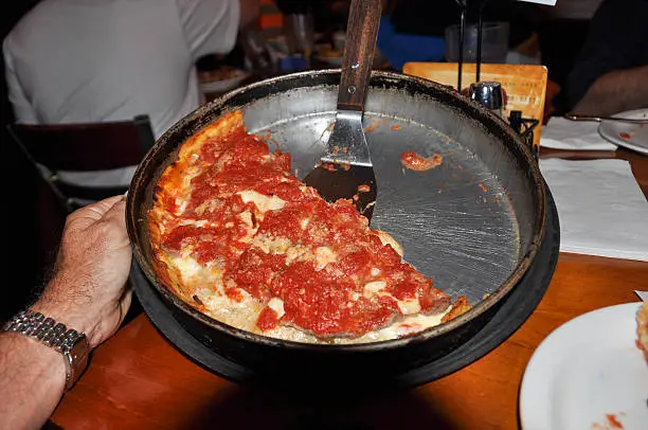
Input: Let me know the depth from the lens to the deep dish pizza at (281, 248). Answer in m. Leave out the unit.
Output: 0.502
